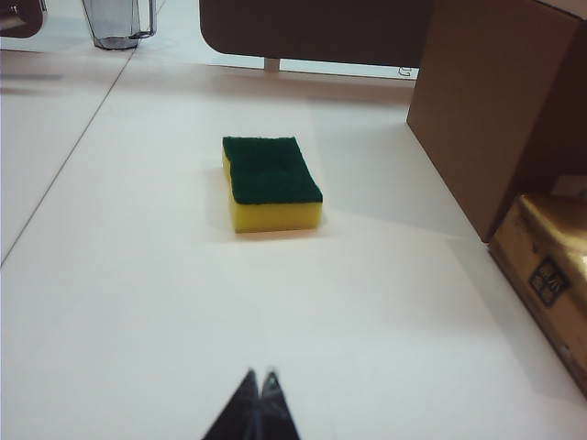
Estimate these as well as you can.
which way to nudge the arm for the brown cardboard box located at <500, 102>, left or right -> right
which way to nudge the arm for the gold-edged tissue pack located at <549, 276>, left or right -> right
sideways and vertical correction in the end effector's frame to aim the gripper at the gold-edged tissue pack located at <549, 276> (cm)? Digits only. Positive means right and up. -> 16.8, -8.3
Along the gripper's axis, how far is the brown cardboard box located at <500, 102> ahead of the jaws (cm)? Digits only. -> 26.7
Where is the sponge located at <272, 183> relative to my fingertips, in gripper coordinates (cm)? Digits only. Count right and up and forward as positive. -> -1.6, -5.6, 24.1
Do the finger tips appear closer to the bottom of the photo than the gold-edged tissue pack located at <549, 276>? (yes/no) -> yes
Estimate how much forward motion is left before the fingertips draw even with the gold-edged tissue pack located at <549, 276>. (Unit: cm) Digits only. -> 15.6
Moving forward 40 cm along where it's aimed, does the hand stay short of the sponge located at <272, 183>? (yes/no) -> no
